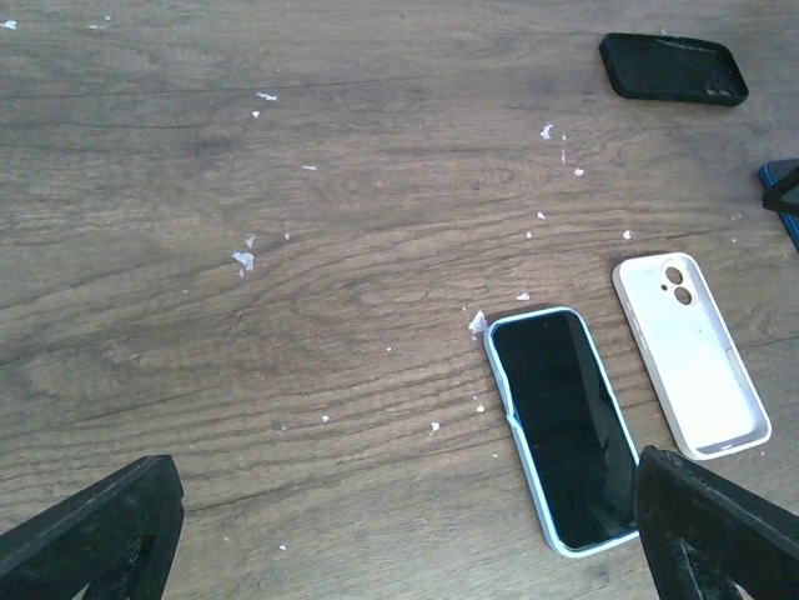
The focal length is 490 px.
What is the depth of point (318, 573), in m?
0.264
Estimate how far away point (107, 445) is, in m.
0.265
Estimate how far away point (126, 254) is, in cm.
30.6
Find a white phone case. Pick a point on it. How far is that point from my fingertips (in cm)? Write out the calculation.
Where the fingertips would meet: at (407, 482), depth: about 9.5 cm
White phone case: at (712, 405), depth: about 35.3 cm
Ahead = object depth - fingertip depth = 35.3 - 9.5 = 25.8 cm
Right of the fingertips: about 22.3 cm
Down from the fingertips: about 3.9 cm
Straight-line distance = sqrt(ahead^2 + right^2 + down^2) = sqrt(25.8^2 + 22.3^2 + 3.9^2) = 34.3 cm
